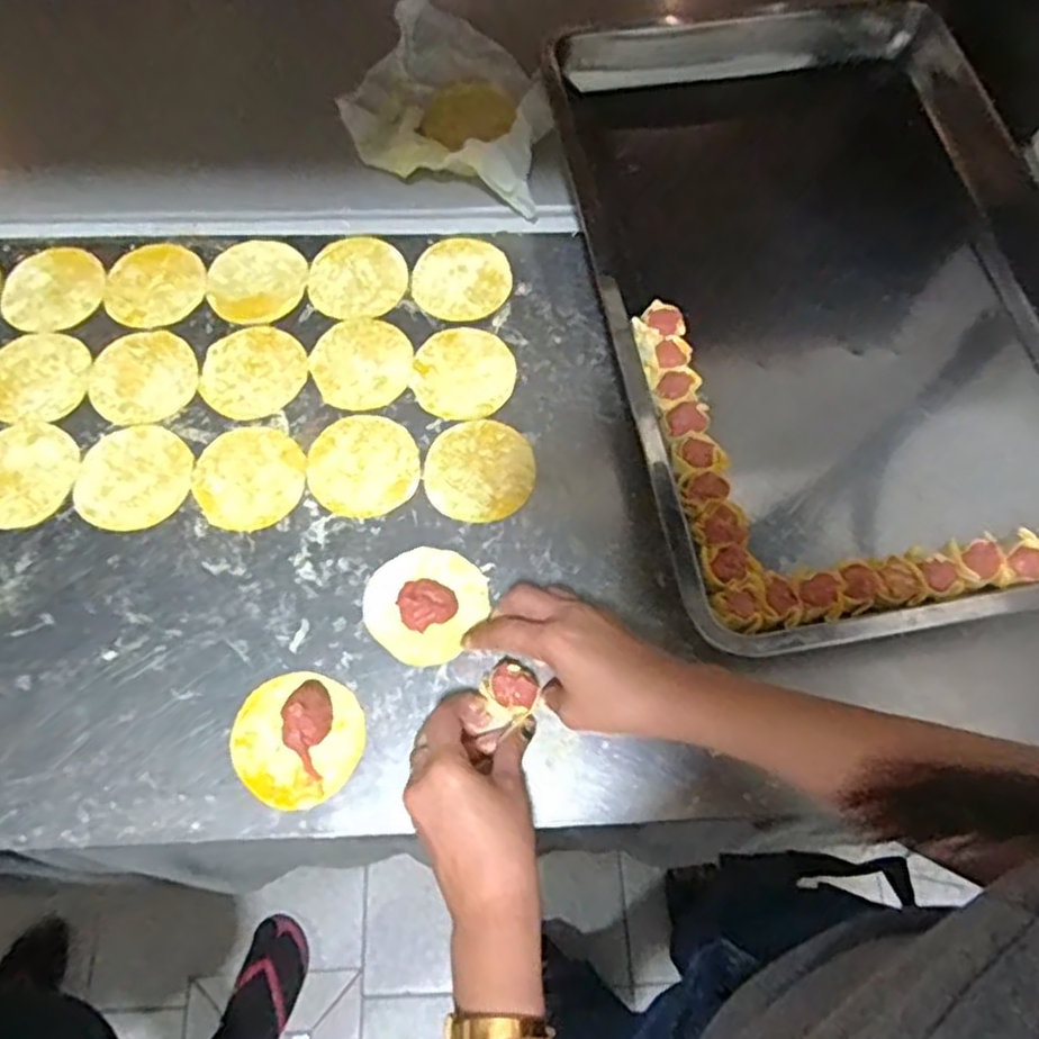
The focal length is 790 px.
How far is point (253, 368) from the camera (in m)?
0.621
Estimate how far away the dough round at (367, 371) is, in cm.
62.9
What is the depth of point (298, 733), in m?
0.489
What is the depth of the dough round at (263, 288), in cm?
65.7
